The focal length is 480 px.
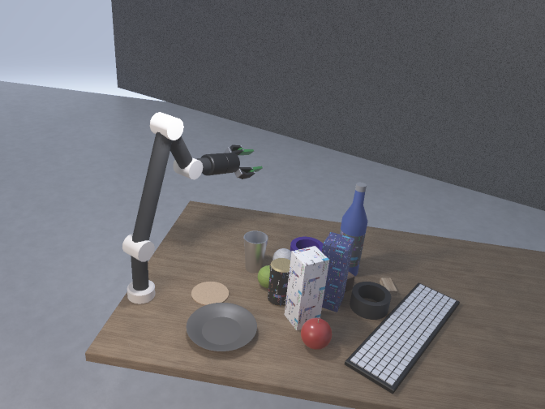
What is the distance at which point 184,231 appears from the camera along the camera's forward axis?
163.0cm

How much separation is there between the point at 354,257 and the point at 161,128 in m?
0.677

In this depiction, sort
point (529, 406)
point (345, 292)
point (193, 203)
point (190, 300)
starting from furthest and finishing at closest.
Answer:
1. point (193, 203)
2. point (345, 292)
3. point (190, 300)
4. point (529, 406)

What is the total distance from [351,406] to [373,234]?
0.749 m

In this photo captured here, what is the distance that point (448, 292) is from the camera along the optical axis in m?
1.440

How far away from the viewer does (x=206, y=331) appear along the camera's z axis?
1.209 meters

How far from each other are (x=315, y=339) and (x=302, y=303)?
0.323 ft

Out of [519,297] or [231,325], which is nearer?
[231,325]

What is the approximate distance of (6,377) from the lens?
2.086 m

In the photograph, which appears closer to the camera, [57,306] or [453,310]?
[453,310]

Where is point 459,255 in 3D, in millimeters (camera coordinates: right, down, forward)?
(644, 175, 1634)

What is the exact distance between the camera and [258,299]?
134.1cm

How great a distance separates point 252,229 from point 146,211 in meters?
0.542

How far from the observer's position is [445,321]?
51.39 inches

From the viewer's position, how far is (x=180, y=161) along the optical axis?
126.8 centimetres

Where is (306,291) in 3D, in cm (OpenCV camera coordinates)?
(8.6, 21.8, 119.1)

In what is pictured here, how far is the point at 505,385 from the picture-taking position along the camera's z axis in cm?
113.0
